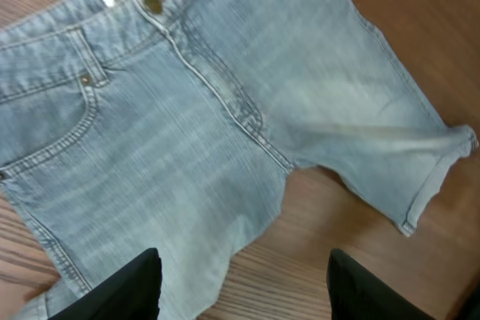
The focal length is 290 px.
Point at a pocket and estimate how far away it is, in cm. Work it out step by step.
Location: (21, 130)
Edges: (24, 96), (44, 162)
Size in pixels = sqrt((44 - 24)**2 + (162 - 96)**2) = 69 px
Real size ~ 6.0 cm
Depth = focal length * real size / size in pixels = 290 * 6.0 / 69 = 25.2 cm
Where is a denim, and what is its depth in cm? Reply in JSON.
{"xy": [146, 116], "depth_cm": 29.0}
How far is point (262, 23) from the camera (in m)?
0.32
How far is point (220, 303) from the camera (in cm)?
35.5
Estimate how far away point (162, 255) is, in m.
0.32
